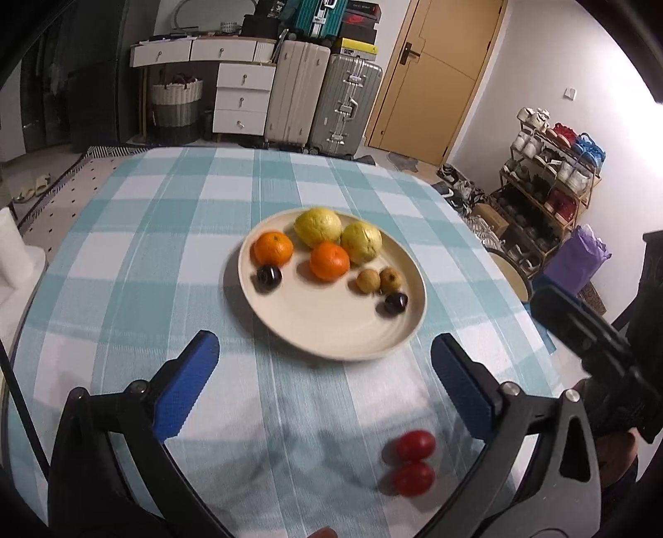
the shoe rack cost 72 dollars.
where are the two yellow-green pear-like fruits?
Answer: on the plate
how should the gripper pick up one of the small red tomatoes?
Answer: gently, without squeezing hard
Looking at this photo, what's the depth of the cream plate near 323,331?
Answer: approximately 26.8 centimetres
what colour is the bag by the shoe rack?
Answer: the bag is purple.
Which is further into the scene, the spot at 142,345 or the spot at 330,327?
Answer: the spot at 330,327
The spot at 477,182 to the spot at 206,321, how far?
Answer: approximately 286.7 centimetres
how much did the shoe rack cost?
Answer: it cost 72 dollars.
